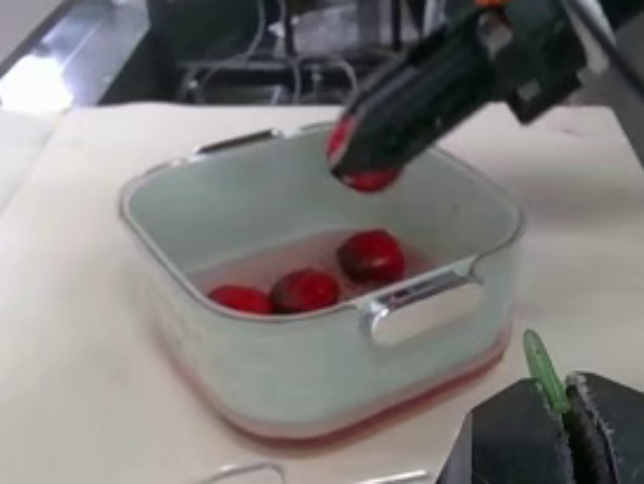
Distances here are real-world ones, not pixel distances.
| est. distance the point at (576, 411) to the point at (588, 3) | 26.9cm. |
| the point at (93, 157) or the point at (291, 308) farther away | The point at (93, 157). |
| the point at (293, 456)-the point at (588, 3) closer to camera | The point at (588, 3). |
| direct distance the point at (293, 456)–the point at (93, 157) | 31.7cm. |
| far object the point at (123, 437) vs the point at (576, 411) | The point at (123, 437). |
